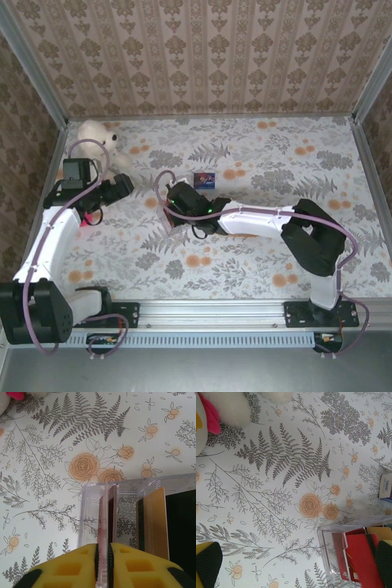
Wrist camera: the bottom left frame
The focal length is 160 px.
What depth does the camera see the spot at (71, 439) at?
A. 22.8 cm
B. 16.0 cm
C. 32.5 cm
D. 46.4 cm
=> A.
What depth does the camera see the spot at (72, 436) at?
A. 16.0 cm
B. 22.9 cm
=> B.
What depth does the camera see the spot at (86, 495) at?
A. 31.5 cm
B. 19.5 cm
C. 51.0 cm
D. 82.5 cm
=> B.
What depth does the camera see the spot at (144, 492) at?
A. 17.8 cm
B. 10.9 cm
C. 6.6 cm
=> A.
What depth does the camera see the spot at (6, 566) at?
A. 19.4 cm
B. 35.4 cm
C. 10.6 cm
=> A.
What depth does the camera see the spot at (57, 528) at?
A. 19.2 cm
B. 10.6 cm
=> A.
